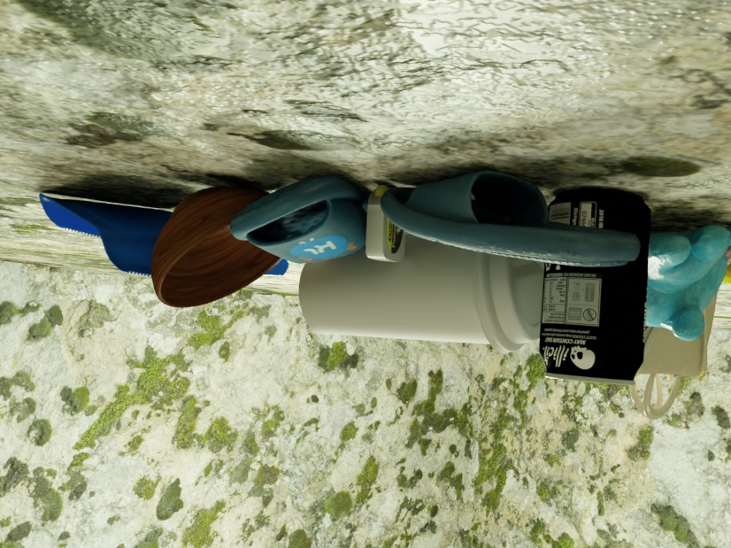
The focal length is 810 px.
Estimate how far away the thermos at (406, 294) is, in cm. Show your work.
Edge pixels: (299, 279), (540, 304)
Physical size across the line of sight: about 23.0 cm
Size in pixels = sqrt((540 - 299)^2 + (304 - 279)^2) = 242 px
Depth = focal length * physical size / size in pixels = 810 * 23.0 / 242 = 77.0 cm
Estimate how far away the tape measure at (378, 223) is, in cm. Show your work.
Edge pixels: (385, 185), (385, 261)
Physical size across the line of sight: about 6.6 cm
Size in pixels = 261 - 185 = 76 px
Depth = focal length * physical size / size in pixels = 810 * 6.6 / 76 = 70.3 cm
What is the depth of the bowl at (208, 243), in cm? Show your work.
Edge pixels: (151, 260), (279, 260)
Physical size across the line of sight: about 12.0 cm
Size in pixels = 279 - 151 = 128 px
Depth = focal length * physical size / size in pixels = 810 * 12.0 / 128 = 75.9 cm
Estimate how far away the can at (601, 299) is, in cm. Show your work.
Edge pixels: (602, 188), (589, 381)
Physical size across the line of sight: about 15.3 cm
Size in pixels = sqrt((602 - 589)^2 + (381 - 188)^2) = 193 px
Depth = focal length * physical size / size in pixels = 810 * 15.3 / 193 = 64.2 cm
